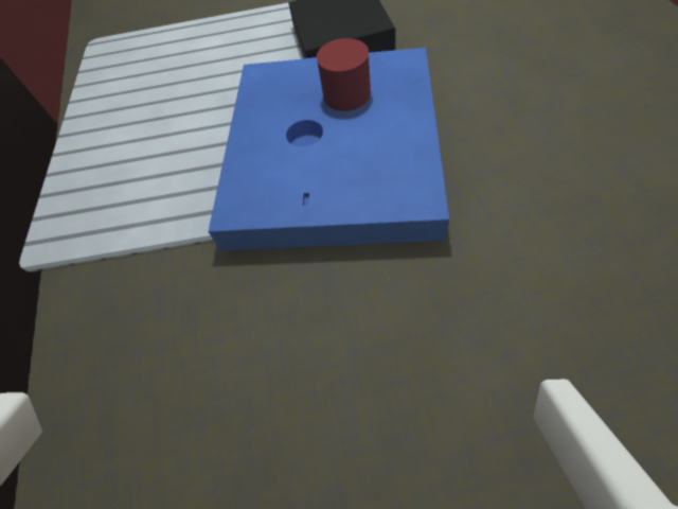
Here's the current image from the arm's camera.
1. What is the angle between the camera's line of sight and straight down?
~32°
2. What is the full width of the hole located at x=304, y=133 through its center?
~34 mm
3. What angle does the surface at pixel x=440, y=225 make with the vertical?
~1°
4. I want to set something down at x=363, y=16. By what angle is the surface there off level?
~0°
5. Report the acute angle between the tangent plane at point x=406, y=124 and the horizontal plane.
~0°
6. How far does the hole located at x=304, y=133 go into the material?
~15 mm
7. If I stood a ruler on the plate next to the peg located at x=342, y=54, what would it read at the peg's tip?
~42 mm
